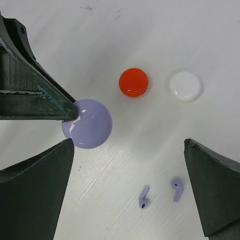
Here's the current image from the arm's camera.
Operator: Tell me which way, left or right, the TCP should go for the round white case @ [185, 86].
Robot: right
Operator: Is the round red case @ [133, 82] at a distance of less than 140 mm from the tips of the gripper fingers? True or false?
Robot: false
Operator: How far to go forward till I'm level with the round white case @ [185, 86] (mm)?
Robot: around 144 mm
